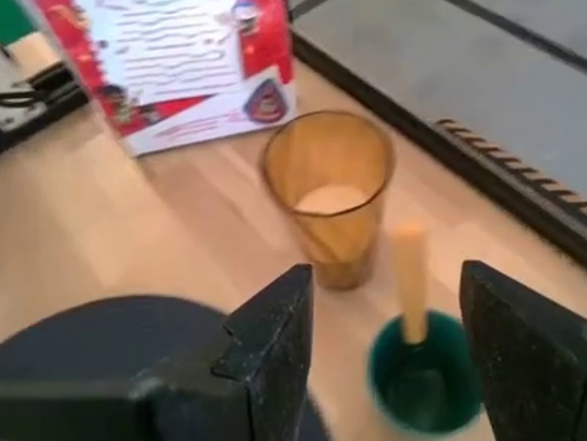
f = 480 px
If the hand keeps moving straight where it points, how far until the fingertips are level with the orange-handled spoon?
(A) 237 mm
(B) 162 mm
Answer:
(B) 162 mm
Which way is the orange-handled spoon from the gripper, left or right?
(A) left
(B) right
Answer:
(B) right
